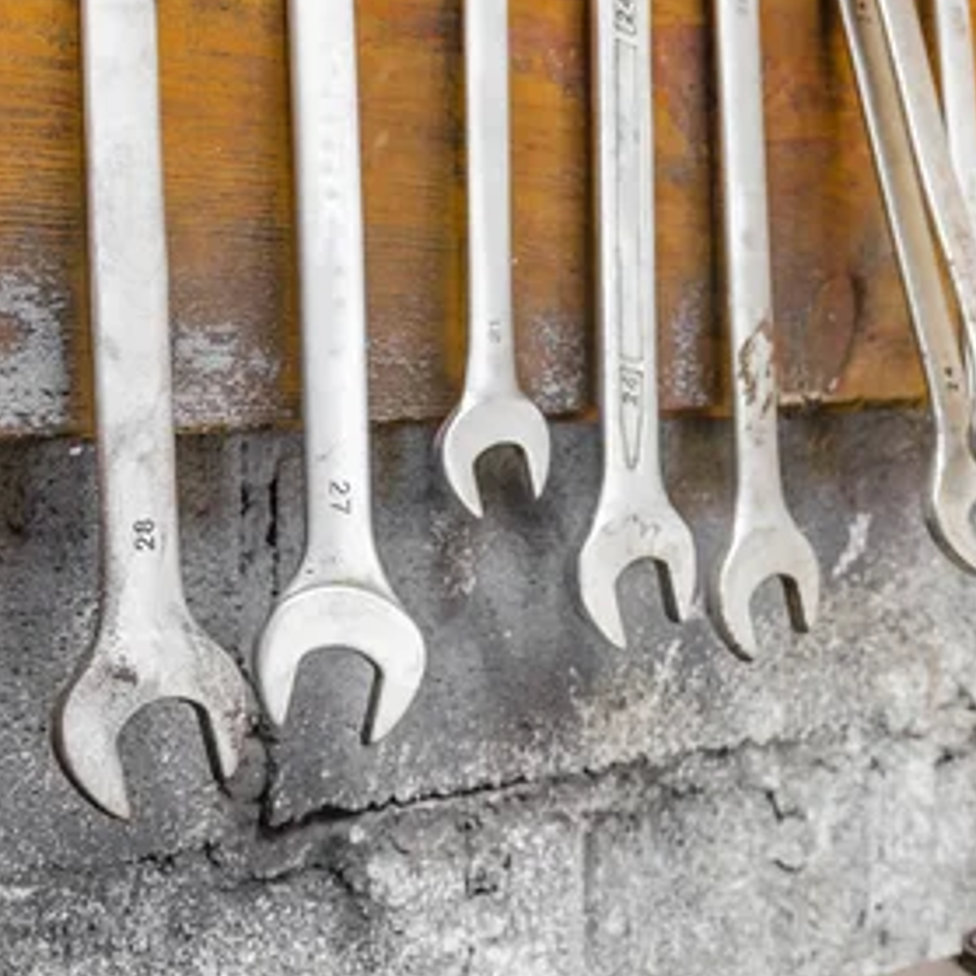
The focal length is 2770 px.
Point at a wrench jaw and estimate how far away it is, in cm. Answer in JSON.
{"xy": [138, 690], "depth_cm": 89.0}
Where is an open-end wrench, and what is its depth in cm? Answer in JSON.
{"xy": [131, 281], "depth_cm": 89.5}
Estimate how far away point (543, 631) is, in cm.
113.2
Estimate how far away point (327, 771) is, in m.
1.074
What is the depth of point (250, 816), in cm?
105.7
